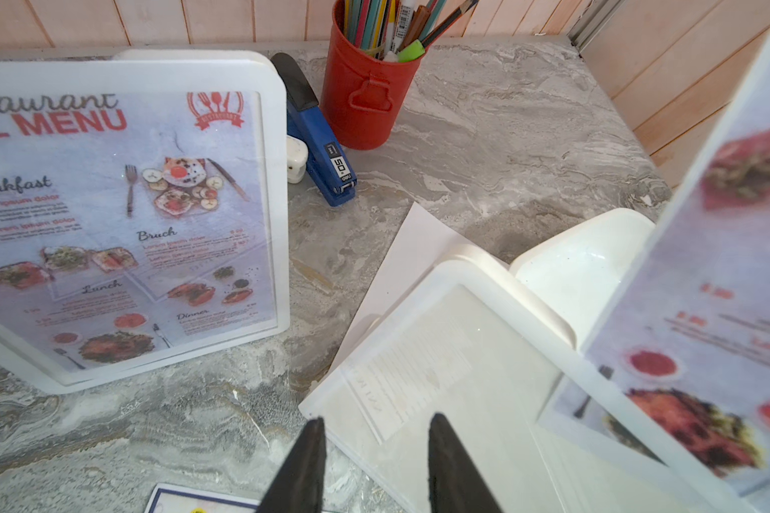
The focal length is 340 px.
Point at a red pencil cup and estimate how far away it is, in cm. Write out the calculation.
Pixel: (366, 84)
Edge pixels: (327, 64), (404, 97)
Size in the image = √((404 - 327)² + (97 - 64)²) = 84 px
Actual size ≈ 8.0 cm
Depth = focal length × actual size / size in the image = 340 × 8.0 / 84 = 32.4 cm
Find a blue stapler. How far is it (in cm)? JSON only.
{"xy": [330, 170], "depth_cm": 32.7}
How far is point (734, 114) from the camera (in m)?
0.074
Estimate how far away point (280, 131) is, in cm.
15.2
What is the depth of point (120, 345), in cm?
21.9
